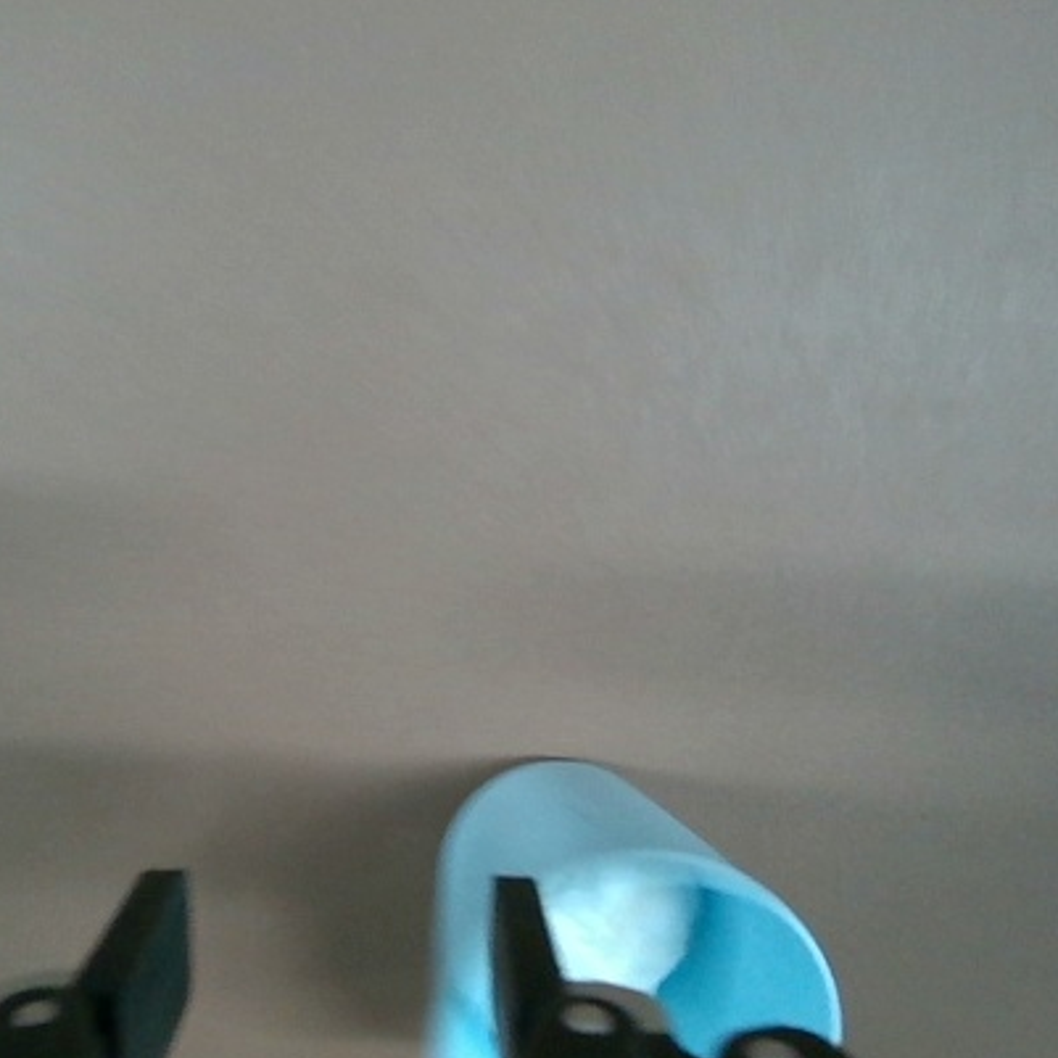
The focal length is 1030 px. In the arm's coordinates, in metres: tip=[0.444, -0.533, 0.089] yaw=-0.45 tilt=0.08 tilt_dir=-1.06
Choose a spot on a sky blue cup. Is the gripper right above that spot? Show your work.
Sky blue cup: at (647, 908)
Going straight down, the gripper lands at: (334, 779)
Offset right in the image ≈ 0.074 m
Offset up in the image ≈ -0.029 m
Image right, in the arm's axes = (cos(yaw), sin(yaw)) = (cos(-0.45), sin(-0.45)) = (0.900, -0.435)
Image up, in the arm's axes = (-sin(yaw), cos(yaw)) = (0.435, 0.900)
Move = offset right × image right + offset up × image up = 0.074 × (0.900, -0.435) + (-0.029) × (0.435, 0.900) = (0.054, -0.058) m
New position = tip + move = (0.444, -0.533) + (0.054, -0.058) = (0.498, -0.591) m
Length of the move = √(0.054² + (-0.058)²) = 0.079 m
Lined up (within 0.02 m)? 0.079 ≥ 0.02, so no
